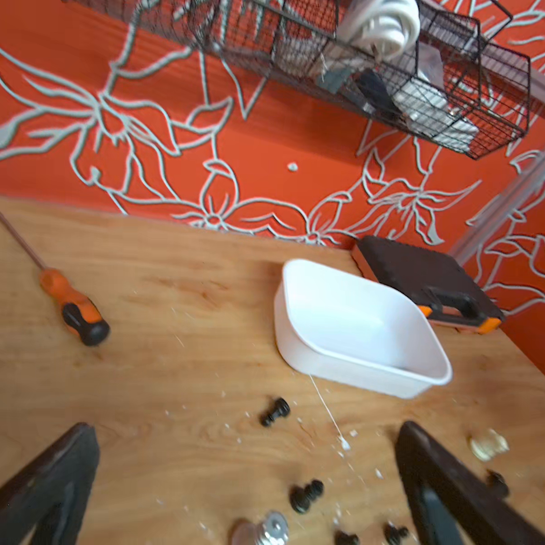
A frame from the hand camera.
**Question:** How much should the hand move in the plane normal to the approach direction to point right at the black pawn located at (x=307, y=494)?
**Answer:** Right 5.7 centimetres / down 20.9 centimetres.

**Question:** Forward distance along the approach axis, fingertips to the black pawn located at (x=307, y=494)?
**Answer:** Around 9.4 centimetres.

